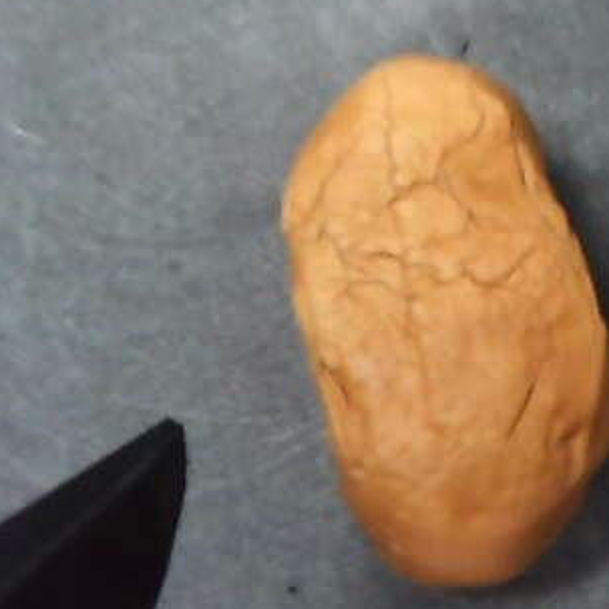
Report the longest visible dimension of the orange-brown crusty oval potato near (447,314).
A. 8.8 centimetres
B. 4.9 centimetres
A.
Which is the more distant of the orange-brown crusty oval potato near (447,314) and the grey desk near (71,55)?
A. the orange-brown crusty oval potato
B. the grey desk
B.
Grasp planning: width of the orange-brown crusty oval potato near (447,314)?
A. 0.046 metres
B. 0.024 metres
A.
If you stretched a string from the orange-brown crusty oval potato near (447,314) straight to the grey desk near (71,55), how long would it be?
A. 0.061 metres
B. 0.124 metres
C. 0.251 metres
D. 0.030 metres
B.
